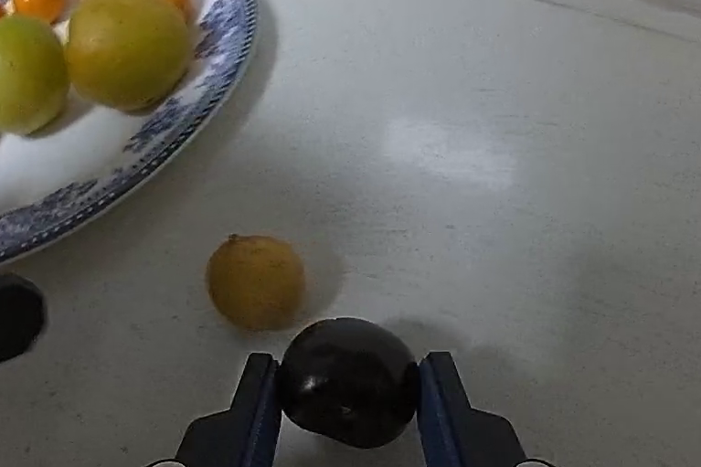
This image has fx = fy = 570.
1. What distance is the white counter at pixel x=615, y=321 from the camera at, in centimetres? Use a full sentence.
The camera is separated from the white counter at pixel x=615, y=321 by 14 cm.
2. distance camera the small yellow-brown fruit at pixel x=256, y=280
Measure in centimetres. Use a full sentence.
The range from the camera to the small yellow-brown fruit at pixel x=256, y=280 is 14 cm.
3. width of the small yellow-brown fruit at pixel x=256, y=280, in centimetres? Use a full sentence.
The estimated width of the small yellow-brown fruit at pixel x=256, y=280 is 3 cm.
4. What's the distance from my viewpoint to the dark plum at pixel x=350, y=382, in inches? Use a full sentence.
Looking through the camera, the dark plum at pixel x=350, y=382 is about 4 in away.
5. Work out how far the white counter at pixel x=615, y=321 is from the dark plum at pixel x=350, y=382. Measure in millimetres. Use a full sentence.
Between the white counter at pixel x=615, y=321 and the dark plum at pixel x=350, y=382, the distance is 84 mm.
